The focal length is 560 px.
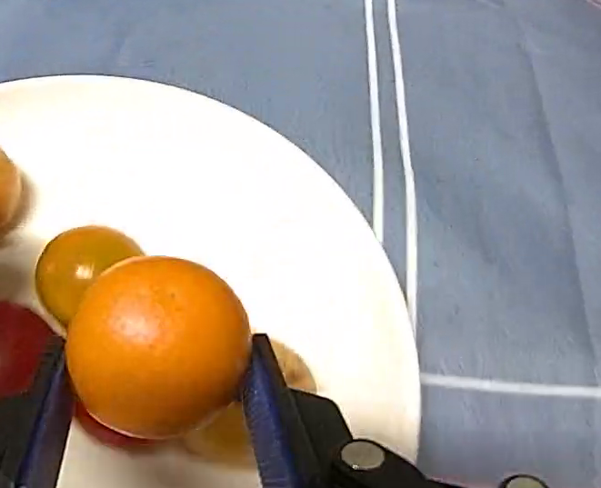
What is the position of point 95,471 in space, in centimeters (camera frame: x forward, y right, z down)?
(15.7, -6.0, 7.3)

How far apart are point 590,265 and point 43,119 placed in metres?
0.24

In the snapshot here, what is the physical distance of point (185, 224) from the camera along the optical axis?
207 mm

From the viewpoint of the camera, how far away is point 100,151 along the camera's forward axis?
21.7cm

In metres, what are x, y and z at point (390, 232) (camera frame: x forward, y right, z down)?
(0.218, 0.036, -0.004)

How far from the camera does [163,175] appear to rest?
21.4cm

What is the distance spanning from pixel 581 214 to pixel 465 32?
0.13 m

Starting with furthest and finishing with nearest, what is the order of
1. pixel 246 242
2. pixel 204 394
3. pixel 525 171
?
pixel 525 171 > pixel 246 242 > pixel 204 394

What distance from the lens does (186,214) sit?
209 mm

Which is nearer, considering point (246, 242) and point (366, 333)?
point (366, 333)

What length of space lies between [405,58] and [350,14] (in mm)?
46

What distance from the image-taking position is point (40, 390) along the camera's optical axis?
89 millimetres

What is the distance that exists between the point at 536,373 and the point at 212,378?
137 millimetres

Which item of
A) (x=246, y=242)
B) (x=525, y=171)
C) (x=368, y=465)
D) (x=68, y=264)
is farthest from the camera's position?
(x=525, y=171)

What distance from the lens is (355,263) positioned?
182mm

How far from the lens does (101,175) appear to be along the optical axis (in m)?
0.21

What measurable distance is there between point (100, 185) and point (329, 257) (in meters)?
0.10

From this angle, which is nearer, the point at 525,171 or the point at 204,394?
the point at 204,394

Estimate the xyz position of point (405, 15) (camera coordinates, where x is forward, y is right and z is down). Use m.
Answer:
(0.299, 0.065, -0.127)

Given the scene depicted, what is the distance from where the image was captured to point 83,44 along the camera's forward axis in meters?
0.28

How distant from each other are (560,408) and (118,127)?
0.668 ft

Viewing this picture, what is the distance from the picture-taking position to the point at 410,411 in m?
0.15

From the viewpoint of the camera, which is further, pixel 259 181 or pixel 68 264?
pixel 259 181
